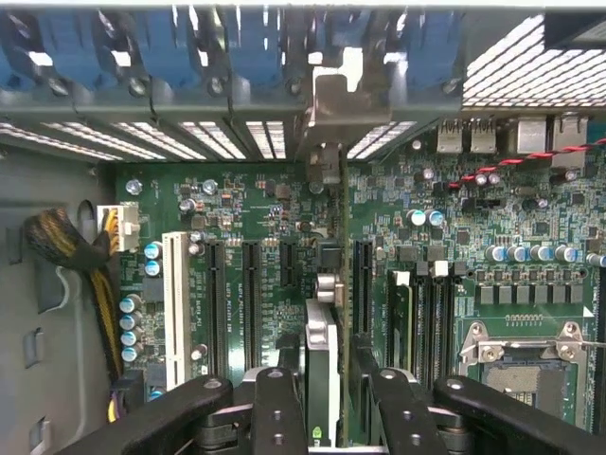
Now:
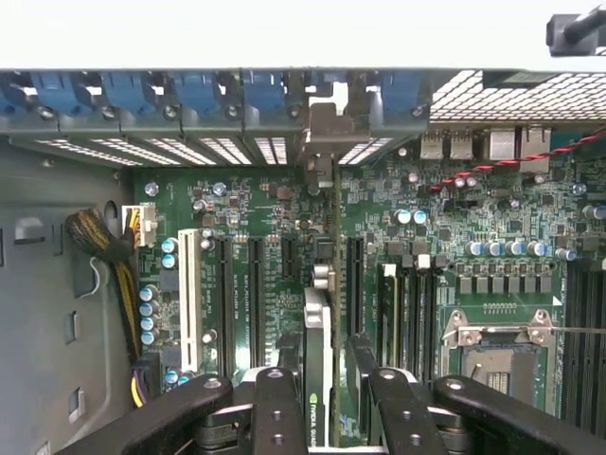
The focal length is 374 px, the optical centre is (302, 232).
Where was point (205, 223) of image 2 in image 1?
[195, 225]
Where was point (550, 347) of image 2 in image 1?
[580, 363]
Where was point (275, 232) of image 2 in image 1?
[272, 235]
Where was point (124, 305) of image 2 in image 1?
[102, 318]
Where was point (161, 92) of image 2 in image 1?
[127, 62]
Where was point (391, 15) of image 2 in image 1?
out of view
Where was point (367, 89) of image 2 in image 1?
[387, 59]
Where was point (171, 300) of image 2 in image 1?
[156, 311]
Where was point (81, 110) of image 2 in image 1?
[22, 83]
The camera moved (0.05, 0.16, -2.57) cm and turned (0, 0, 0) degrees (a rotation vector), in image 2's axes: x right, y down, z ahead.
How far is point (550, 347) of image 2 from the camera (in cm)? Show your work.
Same point in image 1: (580, 363)
Lens distortion: small
With the camera's turn undone = (580, 363) rotated by (0, 0, 0) degrees = (580, 363)
Parallax in x = 580 - 550 = 30 px
Pixels from centre = 580 - 302 = 278 px
Depth = (focal length × move right - pixels from centre × move ahead) / parallax = (374 × 0.05 - 278 × (-2.57)) / 30 = (18.7 - (-714.46)) / 30 = 733.16 / 30 = 24.4 cm
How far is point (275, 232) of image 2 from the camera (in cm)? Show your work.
Same point in image 1: (272, 235)
Lens distortion: small
With the camera's turn undone = (272, 235) rotated by (0, 0, 0) degrees = (272, 235)
Parallax in x = 272 - 275 = -3 px, too small to triangulate
Depth by eye ≈ 23.4 cm
